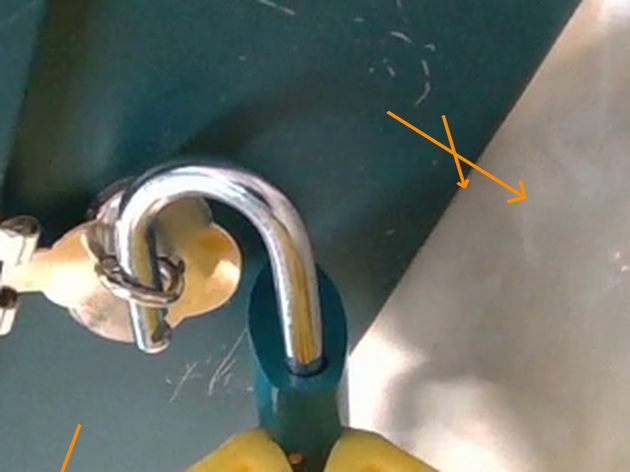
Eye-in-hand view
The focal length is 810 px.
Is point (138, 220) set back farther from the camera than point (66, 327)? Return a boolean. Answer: False
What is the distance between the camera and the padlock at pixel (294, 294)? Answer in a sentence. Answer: That's 3.3 inches.
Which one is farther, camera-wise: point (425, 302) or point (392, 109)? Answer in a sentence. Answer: I'd go with point (425, 302).
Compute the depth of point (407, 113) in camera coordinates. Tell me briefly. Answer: Close to 3.7 inches.
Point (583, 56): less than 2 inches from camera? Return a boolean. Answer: False
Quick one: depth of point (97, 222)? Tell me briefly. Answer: Roughly 3.2 inches.
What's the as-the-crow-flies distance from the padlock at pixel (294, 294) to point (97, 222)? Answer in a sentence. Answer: They're about 0.8 inches apart.
